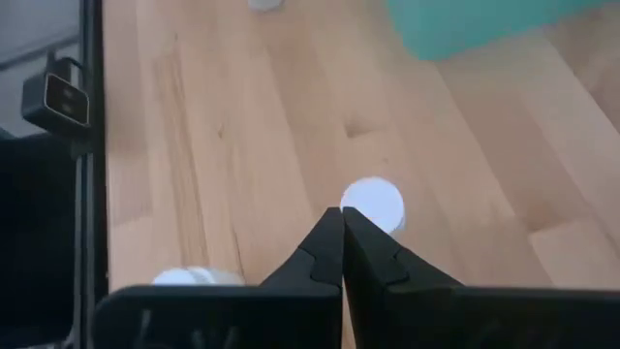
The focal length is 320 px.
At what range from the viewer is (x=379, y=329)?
65 mm

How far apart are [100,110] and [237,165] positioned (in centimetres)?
17.4

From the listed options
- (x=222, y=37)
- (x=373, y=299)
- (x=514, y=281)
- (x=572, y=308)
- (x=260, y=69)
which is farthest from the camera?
(x=222, y=37)

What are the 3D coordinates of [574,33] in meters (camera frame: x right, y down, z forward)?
(0.225, -0.120, 0.266)

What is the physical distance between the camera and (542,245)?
21.5 cm

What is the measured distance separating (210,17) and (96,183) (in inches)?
8.70

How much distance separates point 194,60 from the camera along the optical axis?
13.63 inches

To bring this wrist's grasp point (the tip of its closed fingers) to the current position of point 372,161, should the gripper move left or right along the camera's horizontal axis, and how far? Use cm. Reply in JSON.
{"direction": "right", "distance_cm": 4.1}

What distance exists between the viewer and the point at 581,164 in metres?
0.228

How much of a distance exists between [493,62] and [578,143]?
0.093m

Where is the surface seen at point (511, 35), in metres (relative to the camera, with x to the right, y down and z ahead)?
(0.178, -0.124, 0.277)

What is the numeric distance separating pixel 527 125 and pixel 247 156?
0.761 feet

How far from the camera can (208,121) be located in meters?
0.311

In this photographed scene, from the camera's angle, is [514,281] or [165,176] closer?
[514,281]

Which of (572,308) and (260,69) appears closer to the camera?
(572,308)

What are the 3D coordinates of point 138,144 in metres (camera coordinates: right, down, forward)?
(-0.174, -0.031, 0.320)

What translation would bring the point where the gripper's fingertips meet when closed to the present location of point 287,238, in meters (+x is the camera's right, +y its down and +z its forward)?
(-0.028, 0.032, 0.143)

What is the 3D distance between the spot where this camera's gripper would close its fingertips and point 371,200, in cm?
7.1

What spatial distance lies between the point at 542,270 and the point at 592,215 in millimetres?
53

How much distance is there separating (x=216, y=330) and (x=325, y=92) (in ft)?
0.911

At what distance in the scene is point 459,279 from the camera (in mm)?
217

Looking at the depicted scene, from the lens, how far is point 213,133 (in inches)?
11.99

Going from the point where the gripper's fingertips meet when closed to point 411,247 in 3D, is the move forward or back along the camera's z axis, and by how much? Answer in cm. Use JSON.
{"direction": "forward", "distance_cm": 12.2}

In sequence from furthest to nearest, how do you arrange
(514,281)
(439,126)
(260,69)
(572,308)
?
(260,69) → (439,126) → (514,281) → (572,308)

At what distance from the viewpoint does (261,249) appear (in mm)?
253

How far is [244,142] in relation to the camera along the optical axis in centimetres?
29.3

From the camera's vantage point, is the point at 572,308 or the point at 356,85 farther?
the point at 356,85
